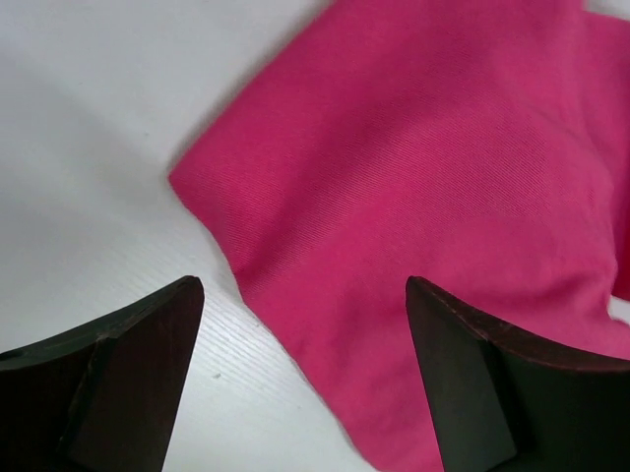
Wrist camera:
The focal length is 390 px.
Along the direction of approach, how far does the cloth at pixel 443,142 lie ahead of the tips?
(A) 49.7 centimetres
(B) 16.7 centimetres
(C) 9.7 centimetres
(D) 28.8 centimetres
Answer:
C
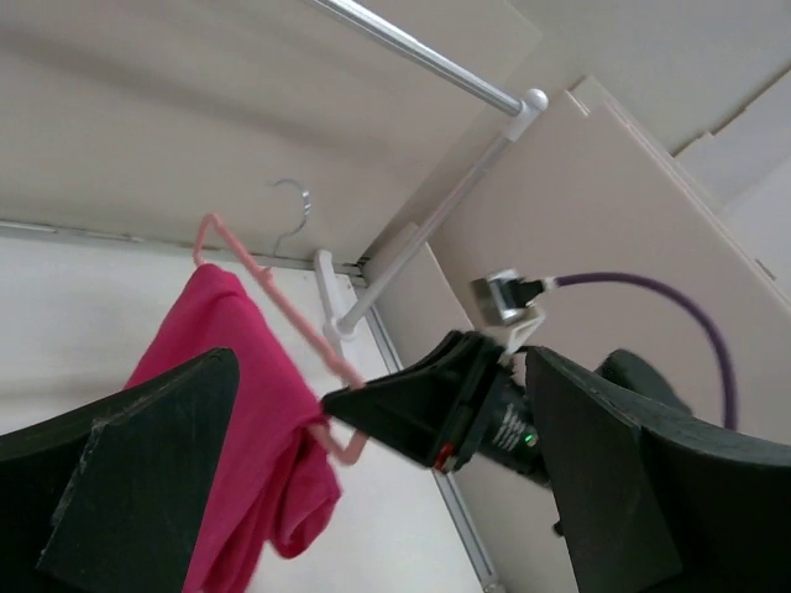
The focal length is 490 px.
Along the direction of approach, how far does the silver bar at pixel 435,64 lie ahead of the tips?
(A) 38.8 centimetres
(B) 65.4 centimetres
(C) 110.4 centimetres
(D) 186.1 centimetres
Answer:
A
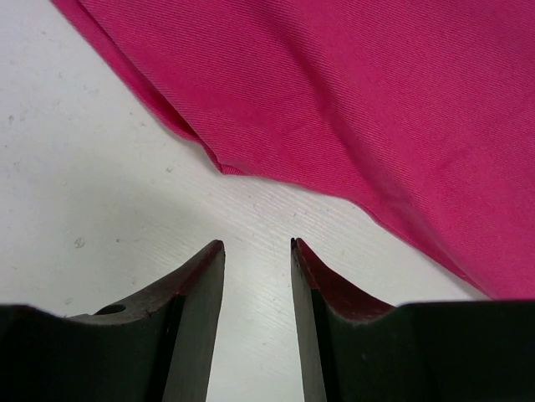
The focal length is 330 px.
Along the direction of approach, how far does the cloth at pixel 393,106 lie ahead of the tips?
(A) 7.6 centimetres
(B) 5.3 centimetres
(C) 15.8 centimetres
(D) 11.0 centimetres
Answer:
D
